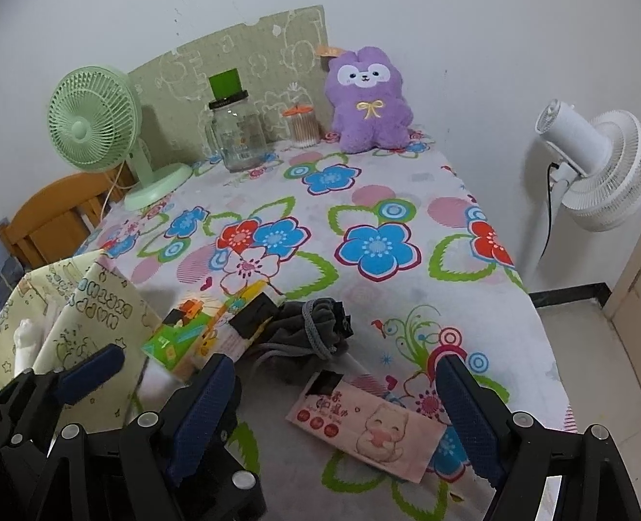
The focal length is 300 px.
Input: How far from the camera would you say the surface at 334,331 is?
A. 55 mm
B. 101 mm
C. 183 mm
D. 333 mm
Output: C.
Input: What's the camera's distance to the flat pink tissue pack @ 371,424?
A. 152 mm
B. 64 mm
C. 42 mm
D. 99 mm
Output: A.
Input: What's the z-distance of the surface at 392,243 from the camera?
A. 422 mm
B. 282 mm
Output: B.
